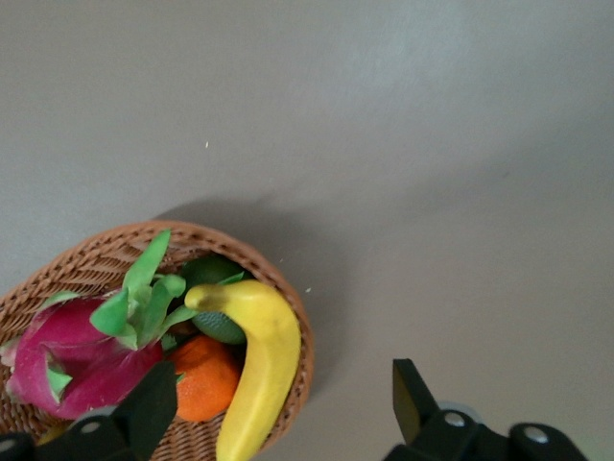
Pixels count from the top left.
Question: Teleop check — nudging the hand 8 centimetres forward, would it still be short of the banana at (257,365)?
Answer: yes

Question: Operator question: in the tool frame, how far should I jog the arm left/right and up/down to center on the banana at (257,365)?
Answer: left: 2.8 centimetres and down: 5.7 centimetres

